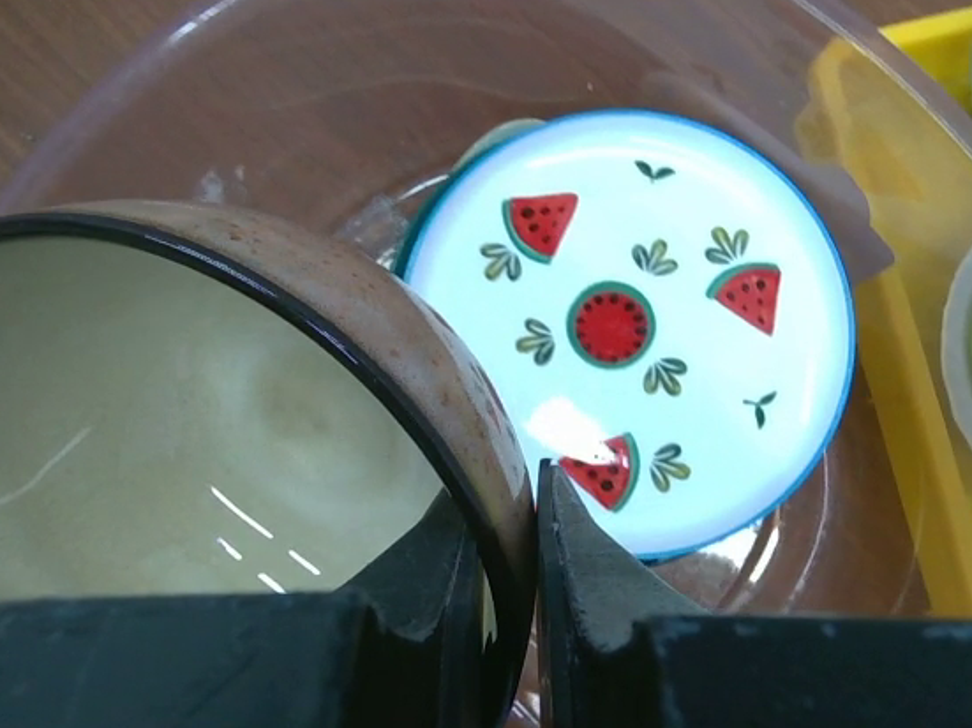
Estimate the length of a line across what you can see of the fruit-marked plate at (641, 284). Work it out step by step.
Real size ≈ 20.3 cm
Opposite edges: (530, 130), (780, 501)
Size in the image = √((780 − 530)² + (501 − 130)²) = 447 px
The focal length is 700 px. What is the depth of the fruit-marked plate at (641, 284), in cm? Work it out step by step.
Depth = focal length × real size / size in the image = 700 × 20.3 / 447 = 31.8 cm
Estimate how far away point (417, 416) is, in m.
0.096
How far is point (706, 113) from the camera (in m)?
0.320
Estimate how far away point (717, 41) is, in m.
0.278
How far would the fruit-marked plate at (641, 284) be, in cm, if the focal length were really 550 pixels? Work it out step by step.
Depth = focal length × real size / size in the image = 550 × 20.3 / 447 = 25.0 cm
